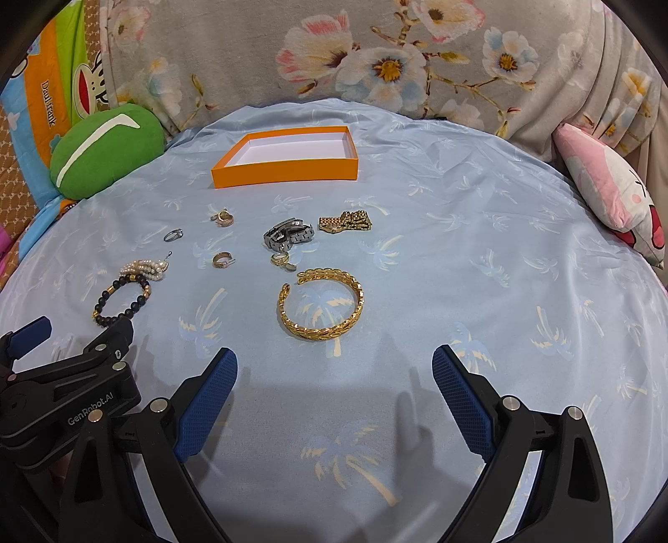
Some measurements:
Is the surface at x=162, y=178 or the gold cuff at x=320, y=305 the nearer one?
gold cuff at x=320, y=305
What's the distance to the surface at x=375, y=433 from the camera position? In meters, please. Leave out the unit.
0.116
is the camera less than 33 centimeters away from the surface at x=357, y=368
yes
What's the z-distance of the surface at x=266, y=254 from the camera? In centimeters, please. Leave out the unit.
21.9
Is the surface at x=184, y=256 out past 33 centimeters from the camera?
no
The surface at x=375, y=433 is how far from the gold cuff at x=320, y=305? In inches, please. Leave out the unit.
3.7
